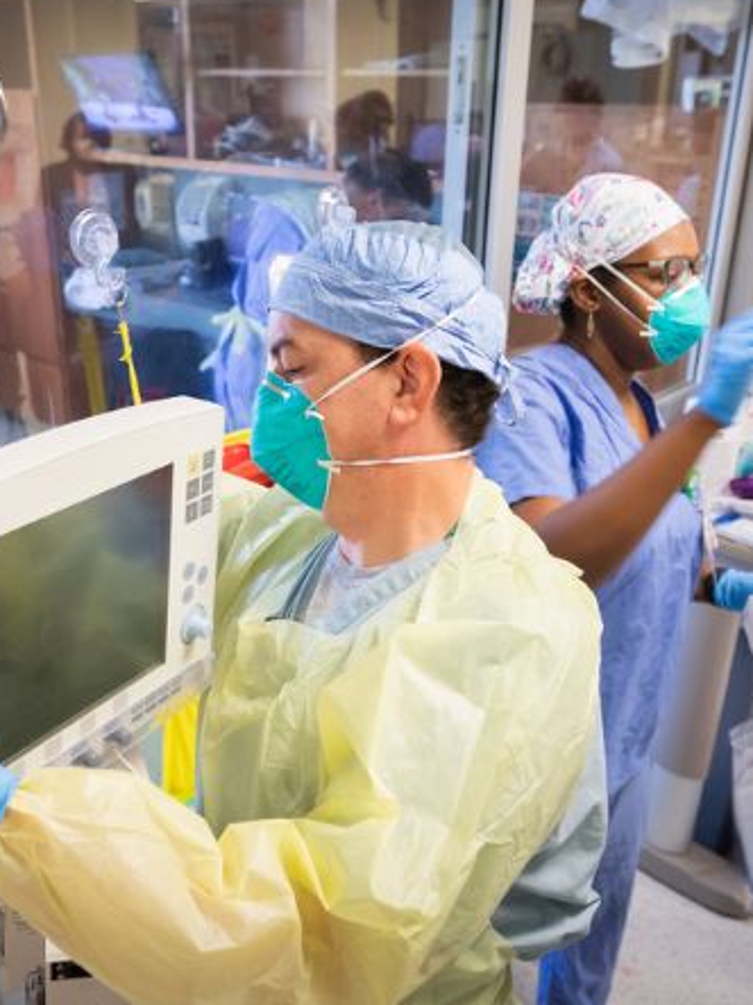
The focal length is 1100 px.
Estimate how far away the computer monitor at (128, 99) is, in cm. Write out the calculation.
Edge pixels: (64, 62), (178, 129)
True size ≈ 19.5 cm
Apparent size = √((178 - 64)² + (129 - 62)²) = 132 px
Distance = focal length · true size / apparent size = 1100 · 19.5 / 132 = 162.5 cm
